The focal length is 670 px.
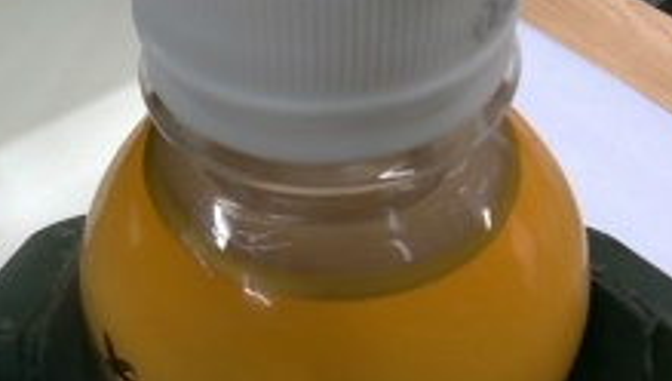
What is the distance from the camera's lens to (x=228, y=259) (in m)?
0.066

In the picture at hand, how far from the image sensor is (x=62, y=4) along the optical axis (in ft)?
1.010

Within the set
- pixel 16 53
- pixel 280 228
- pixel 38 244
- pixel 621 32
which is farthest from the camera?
pixel 621 32

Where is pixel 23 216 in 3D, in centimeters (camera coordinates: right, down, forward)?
(-14.8, 1.2, 30.3)

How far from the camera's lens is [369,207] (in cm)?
6.2

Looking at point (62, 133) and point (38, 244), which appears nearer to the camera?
point (38, 244)

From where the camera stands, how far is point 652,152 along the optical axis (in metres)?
0.340

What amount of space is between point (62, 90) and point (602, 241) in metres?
0.303

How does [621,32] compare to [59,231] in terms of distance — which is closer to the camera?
[59,231]

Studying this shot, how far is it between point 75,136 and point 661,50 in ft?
1.124

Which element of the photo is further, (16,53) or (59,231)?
(16,53)

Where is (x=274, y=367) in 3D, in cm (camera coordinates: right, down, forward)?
(-0.6, 1.8, 6.6)

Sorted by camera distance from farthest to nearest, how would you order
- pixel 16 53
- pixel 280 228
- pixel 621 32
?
pixel 621 32 → pixel 16 53 → pixel 280 228

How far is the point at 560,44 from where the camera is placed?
0.395 meters

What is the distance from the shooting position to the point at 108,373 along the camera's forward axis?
7.7cm

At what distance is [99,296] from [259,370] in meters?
0.023

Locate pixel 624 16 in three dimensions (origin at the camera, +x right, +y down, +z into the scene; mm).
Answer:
(179, -108, 443)

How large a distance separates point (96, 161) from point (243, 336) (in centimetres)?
28.5

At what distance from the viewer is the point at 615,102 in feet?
1.190

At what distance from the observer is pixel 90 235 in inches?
3.13

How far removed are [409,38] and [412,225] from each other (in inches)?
0.80

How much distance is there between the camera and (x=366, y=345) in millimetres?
65

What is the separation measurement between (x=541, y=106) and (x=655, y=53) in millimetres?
109
